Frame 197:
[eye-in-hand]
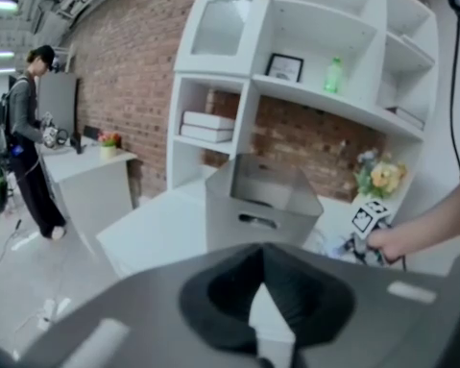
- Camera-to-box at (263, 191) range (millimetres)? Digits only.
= 609
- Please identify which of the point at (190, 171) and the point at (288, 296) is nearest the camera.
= point at (288, 296)
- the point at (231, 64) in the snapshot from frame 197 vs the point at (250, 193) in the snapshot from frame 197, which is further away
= point at (250, 193) in the snapshot from frame 197
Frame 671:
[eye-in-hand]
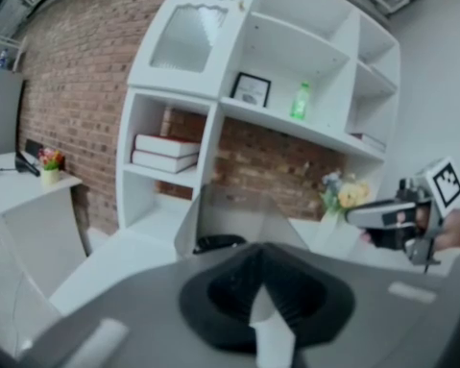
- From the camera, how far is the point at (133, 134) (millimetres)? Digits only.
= 444
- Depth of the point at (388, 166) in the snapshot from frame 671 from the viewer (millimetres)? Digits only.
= 570
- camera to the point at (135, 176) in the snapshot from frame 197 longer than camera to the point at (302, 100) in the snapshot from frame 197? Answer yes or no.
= Yes
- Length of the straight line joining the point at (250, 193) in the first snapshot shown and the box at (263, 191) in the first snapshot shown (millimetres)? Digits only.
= 61
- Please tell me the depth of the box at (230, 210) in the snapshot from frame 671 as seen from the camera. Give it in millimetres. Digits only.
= 563
